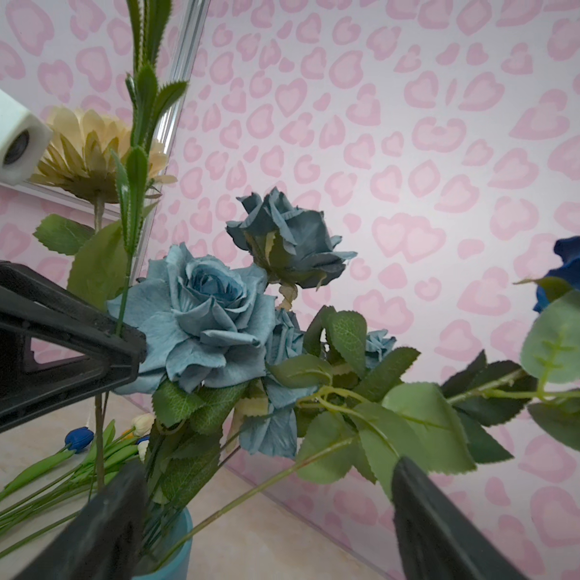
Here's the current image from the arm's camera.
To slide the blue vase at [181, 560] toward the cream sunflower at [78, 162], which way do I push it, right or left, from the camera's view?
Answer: left
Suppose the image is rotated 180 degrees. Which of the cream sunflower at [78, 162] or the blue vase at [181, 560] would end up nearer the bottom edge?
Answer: the cream sunflower
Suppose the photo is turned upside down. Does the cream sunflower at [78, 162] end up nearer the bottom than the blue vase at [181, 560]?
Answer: yes
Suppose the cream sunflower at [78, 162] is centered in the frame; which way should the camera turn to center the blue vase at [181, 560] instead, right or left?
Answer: right
